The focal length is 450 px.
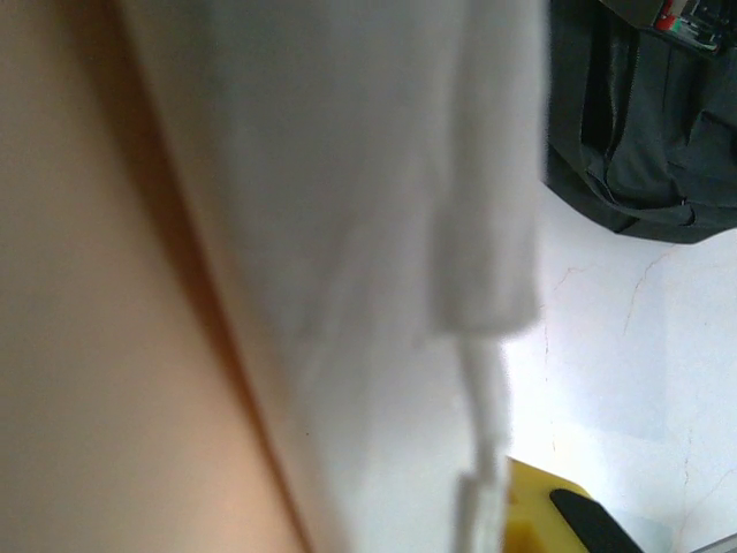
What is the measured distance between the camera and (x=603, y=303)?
40.8cm

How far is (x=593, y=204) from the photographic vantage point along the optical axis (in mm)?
393

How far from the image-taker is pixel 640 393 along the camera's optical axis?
430 mm

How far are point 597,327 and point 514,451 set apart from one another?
14.7 cm

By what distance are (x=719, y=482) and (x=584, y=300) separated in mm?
326

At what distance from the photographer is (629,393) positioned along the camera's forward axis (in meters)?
0.42

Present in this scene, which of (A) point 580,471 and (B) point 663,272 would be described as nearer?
(A) point 580,471

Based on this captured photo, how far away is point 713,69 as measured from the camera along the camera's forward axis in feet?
1.16

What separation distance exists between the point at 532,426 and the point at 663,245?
0.946 ft

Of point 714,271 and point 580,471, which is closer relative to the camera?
point 580,471

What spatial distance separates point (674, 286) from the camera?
0.49m

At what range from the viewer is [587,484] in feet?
1.22

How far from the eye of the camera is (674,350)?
1.566ft

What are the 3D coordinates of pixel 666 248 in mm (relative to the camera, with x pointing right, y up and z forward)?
(325, 30, 492)

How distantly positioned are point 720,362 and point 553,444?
34.6cm

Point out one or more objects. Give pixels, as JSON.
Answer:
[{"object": "bag", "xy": [645, 138]}]

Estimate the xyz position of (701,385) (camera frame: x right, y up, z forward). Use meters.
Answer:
(0.378, -0.124, 0.509)
